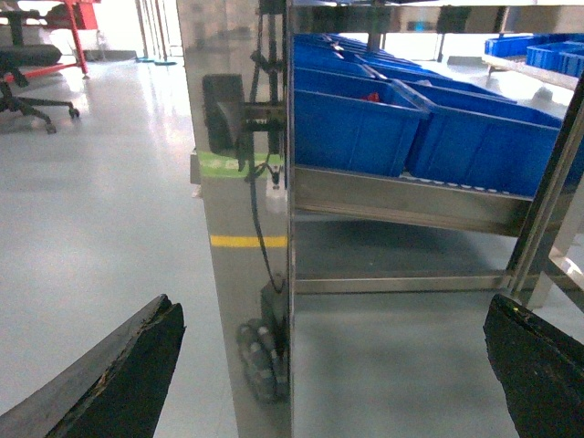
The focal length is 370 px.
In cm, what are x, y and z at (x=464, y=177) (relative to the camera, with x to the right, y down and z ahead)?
(39.6, -11.9, 88.1)

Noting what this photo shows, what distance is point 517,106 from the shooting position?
1.10 m

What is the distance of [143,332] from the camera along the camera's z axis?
0.08m

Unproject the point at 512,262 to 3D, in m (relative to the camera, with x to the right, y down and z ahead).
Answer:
(0.534, 0.090, 0.916)

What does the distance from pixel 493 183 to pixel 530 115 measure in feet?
1.29

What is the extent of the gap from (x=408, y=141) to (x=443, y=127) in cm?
8.0

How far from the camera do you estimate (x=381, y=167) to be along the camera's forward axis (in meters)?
0.86

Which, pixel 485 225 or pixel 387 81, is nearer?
pixel 485 225

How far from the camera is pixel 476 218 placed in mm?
872

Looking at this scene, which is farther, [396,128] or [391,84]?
[391,84]

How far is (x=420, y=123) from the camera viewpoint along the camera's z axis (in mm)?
839

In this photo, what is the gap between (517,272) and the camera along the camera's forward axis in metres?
0.89

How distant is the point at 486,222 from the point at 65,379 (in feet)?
3.11

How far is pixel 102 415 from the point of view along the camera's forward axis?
6.6 centimetres

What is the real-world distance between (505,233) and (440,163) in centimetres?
24.5

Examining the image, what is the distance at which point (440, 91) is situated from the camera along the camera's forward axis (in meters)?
1.09

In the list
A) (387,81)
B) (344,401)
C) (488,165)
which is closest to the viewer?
(344,401)
